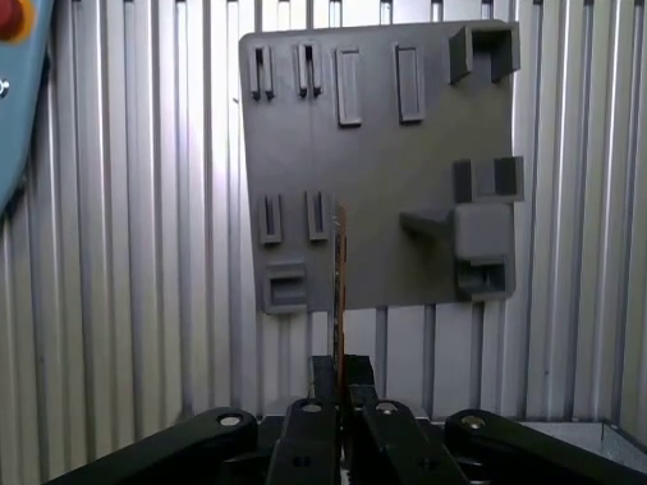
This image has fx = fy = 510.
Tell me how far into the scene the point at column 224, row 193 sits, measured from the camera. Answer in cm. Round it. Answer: roughly 39 cm
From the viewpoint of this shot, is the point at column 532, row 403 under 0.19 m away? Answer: nope
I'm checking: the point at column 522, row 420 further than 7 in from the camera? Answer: yep
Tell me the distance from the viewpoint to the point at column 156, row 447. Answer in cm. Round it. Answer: roughly 10 cm
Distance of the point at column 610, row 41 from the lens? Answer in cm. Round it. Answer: roughly 40 cm
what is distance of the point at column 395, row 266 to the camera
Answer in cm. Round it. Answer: roughly 40 cm
